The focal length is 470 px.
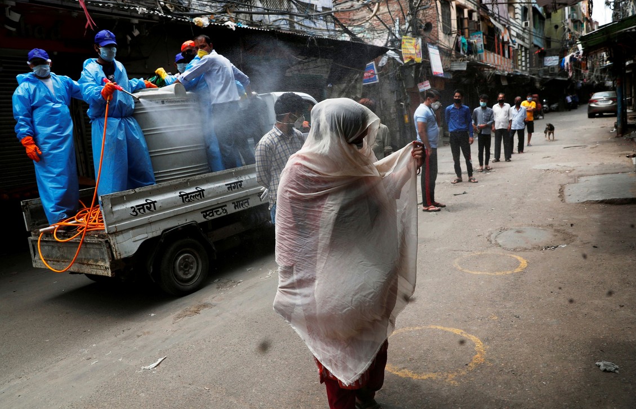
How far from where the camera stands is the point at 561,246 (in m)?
5.11

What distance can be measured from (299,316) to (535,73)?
4363 cm

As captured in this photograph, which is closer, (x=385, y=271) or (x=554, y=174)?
(x=385, y=271)

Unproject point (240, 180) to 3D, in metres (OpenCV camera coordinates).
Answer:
(-0.92, -0.28, 5.59)

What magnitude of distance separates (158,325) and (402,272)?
8.53 ft

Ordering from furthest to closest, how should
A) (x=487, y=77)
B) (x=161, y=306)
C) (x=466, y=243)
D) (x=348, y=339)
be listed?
(x=487, y=77) > (x=466, y=243) > (x=161, y=306) > (x=348, y=339)

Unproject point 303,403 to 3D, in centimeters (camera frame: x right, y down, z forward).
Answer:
(-8, 113, 271)

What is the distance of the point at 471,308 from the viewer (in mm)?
3746

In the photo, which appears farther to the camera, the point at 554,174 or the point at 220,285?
the point at 554,174

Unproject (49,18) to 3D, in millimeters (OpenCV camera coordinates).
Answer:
(-4394, -3046, 7699)

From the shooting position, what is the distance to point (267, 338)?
361 cm

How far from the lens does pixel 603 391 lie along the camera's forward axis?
99.4 inches

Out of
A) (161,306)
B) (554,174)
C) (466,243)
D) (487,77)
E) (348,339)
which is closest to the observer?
(348,339)

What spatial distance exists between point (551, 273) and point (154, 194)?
3.79 metres

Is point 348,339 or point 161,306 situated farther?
point 161,306

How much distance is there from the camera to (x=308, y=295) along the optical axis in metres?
2.25

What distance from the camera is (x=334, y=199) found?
7.16 feet

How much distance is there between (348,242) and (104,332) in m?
3.05

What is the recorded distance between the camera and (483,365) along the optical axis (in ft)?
9.51

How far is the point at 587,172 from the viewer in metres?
9.41

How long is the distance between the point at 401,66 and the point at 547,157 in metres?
7.28

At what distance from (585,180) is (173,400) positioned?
8.17m

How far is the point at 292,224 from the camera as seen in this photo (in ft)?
7.49
